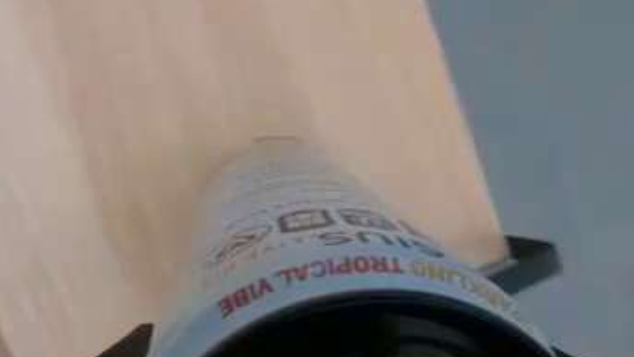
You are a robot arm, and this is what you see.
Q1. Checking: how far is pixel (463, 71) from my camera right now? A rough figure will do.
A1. 1339 millimetres

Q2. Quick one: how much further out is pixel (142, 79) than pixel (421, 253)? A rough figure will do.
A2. 141 millimetres

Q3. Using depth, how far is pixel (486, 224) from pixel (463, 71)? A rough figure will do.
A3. 1136 millimetres

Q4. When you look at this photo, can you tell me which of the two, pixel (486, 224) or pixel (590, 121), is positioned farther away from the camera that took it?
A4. Pixel (590, 121)

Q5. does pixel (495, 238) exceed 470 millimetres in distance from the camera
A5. No

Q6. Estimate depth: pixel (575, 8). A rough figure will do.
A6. 1407 millimetres

